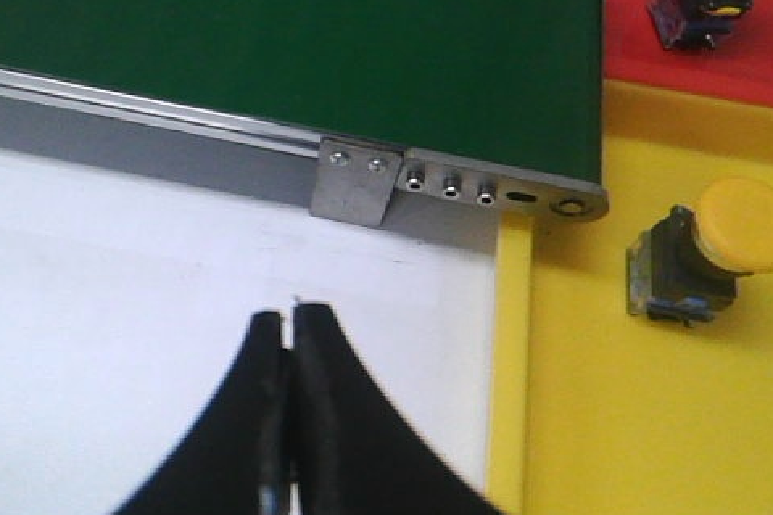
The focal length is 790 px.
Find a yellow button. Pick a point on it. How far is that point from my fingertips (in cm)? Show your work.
Where the fingertips would meet: pixel (305, 371), depth ≈ 11.7 cm
Yellow button: pixel (749, 229), depth ≈ 29.4 cm
Ahead = object depth - fingertip depth = 29.4 - 11.7 = 17.7 cm
Right of the fingertips ≈ 16.8 cm
Down from the fingertips ≈ -0.4 cm
Total distance = sqrt(ahead^2 + right^2 + down^2) = sqrt(17.7^2 + 16.8^2 + (-0.4)^2) = 24.4 cm
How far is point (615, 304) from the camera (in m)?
0.357
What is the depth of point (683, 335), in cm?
35.0
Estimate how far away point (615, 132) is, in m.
0.398
